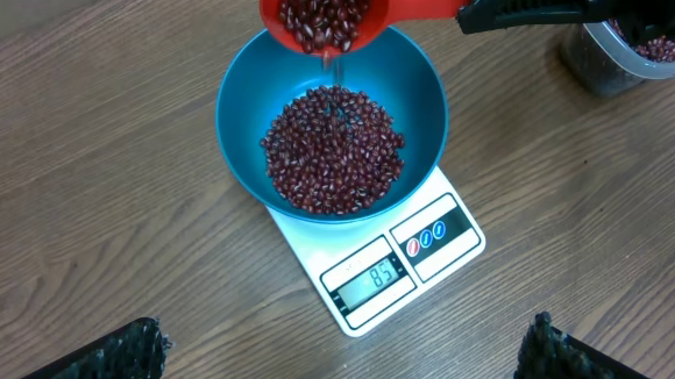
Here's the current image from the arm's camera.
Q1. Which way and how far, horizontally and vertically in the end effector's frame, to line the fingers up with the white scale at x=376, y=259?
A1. right 2.5 centimetres and down 11.4 centimetres

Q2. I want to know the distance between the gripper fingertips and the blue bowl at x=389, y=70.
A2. about 27.1 centimetres

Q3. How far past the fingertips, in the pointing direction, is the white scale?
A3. about 20.4 centimetres

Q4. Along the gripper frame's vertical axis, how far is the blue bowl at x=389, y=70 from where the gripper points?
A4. up 3.5 centimetres

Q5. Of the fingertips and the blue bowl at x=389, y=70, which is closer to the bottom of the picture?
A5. the fingertips

